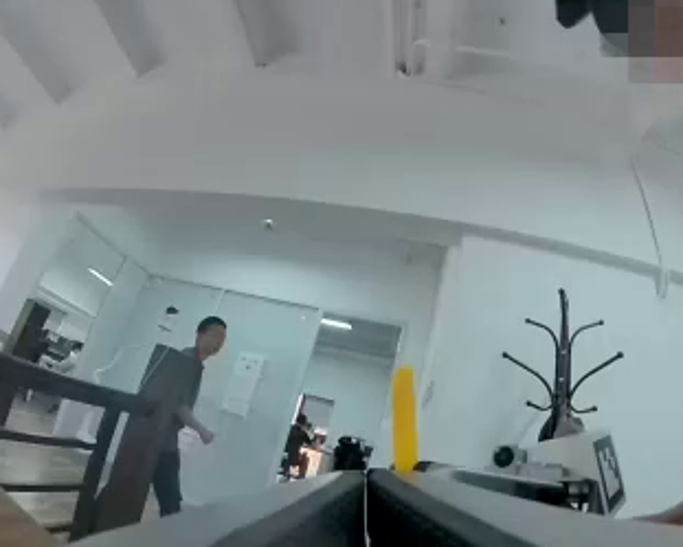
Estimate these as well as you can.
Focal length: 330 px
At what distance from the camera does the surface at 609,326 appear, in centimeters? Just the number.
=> 118.9
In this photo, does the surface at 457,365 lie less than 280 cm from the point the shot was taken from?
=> Yes
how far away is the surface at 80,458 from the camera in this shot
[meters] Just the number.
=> 2.744
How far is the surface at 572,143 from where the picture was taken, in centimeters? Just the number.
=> 168.3
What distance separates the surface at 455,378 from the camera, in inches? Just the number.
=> 47.2
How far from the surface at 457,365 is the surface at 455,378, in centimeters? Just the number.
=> 5.5
